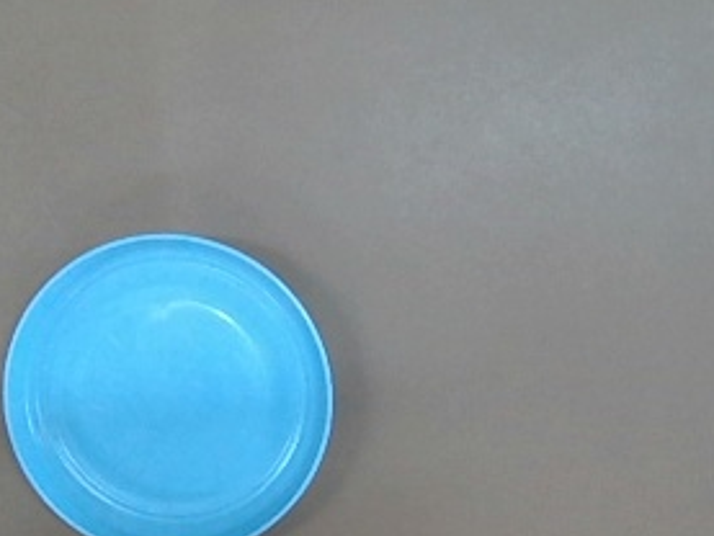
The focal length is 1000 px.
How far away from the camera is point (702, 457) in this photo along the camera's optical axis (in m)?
0.617

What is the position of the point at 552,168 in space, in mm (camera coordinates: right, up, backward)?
(118, 58, -614)

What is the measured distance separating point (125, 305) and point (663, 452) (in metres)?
0.347

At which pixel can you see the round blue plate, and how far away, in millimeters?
(166,395), 613 millimeters

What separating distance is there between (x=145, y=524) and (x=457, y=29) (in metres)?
0.354

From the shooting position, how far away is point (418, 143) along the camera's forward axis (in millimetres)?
614

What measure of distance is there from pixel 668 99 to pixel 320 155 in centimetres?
21.0

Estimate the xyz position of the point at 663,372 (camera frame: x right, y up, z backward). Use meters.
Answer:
(0.190, -0.065, -0.617)

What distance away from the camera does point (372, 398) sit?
0.618 metres

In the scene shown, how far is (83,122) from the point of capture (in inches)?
24.19

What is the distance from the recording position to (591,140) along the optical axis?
0.614m

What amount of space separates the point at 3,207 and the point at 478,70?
0.979 feet

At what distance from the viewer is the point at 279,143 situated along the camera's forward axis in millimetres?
615

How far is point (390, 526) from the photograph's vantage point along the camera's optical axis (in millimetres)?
620

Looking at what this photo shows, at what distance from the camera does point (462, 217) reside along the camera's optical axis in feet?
2.019
